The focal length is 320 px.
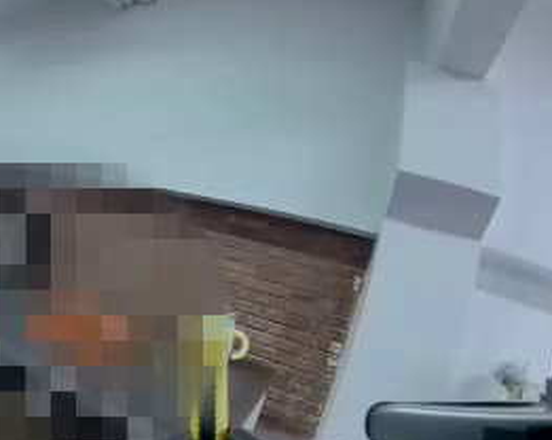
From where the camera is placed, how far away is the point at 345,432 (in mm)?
1073

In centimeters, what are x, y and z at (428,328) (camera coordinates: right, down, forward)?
(58.8, 38.8, 114.8)

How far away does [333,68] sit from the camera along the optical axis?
158.8 centimetres

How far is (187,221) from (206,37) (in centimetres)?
109.7

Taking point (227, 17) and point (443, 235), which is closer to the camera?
point (443, 235)

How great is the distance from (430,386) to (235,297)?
905mm

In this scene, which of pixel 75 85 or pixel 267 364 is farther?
pixel 75 85

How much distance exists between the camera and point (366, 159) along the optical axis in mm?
1440

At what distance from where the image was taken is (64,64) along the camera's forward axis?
1914 mm

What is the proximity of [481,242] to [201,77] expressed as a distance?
5.063 ft

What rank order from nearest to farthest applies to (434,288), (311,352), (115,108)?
(434,288)
(311,352)
(115,108)

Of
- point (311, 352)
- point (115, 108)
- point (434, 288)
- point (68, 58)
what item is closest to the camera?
point (434, 288)

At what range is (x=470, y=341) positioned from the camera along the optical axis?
119.7 centimetres

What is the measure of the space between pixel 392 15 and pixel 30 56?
2.581 metres

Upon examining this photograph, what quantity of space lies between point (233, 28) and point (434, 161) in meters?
1.314

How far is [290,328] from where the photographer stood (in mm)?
1397

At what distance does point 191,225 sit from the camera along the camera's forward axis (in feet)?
5.200

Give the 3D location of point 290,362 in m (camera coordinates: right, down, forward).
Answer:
(0.085, 0.635, 1.355)

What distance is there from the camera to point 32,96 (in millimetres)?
1894

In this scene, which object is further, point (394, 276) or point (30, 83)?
point (30, 83)

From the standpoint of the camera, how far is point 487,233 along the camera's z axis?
4.142ft

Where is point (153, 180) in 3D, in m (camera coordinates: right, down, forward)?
(-0.614, -0.214, 1.554)

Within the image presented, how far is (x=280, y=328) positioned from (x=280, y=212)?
1.723ft
